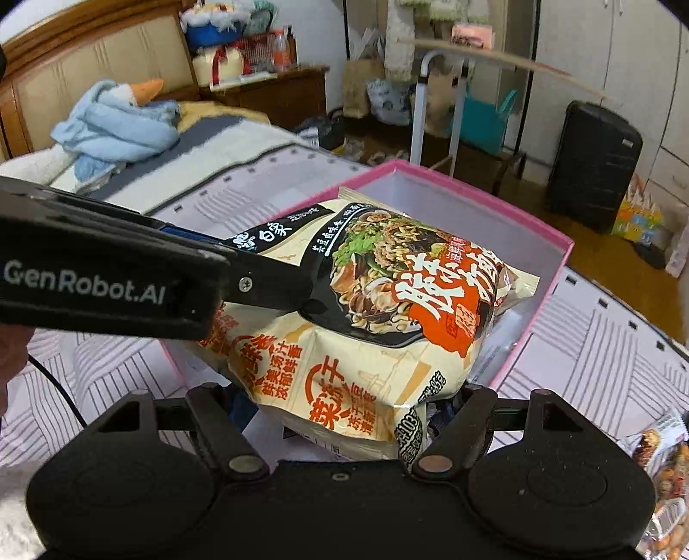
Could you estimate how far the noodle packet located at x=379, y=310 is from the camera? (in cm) 11cm, roughly.
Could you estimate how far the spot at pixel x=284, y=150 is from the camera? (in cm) 62cm, roughly.
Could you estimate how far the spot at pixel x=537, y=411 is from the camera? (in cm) 7cm, roughly.
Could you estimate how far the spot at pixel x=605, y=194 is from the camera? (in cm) 95cm, roughly.
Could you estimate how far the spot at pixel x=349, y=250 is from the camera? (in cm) 14cm, roughly.
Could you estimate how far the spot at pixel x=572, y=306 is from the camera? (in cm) 31cm, roughly.
